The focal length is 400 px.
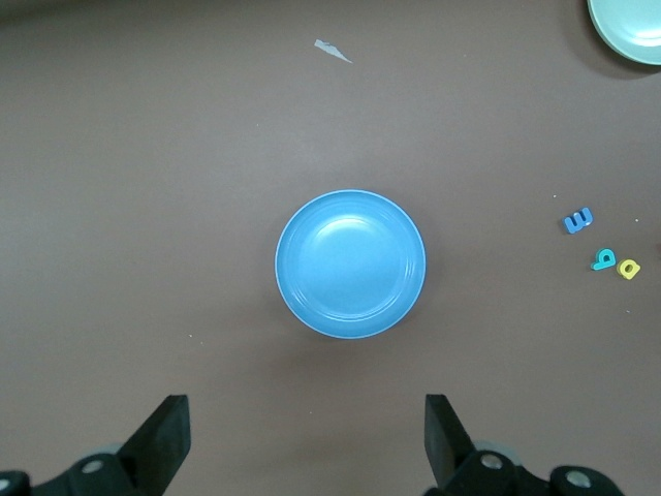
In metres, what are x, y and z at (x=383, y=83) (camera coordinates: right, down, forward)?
(0.066, -0.223, 0.525)

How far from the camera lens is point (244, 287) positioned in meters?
0.552

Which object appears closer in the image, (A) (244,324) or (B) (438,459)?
(B) (438,459)

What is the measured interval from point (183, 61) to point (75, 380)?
1.527 ft

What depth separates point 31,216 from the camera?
1.763ft

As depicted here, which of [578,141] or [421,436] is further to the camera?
[421,436]

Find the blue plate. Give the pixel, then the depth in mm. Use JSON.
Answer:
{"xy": [350, 262], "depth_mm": 545}

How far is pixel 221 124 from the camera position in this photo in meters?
0.528

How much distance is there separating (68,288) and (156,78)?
311mm

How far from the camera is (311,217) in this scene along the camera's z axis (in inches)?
20.97

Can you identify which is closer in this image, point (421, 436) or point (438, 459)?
point (438, 459)

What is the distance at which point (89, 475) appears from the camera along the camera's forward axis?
0.325ft

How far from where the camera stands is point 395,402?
0.572m

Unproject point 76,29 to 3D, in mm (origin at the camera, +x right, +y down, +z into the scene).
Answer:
(-332, -288, 513)

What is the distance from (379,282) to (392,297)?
27mm

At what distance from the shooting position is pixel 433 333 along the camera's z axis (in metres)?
0.562

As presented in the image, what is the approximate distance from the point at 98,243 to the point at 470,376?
55.0cm

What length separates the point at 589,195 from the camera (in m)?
0.544
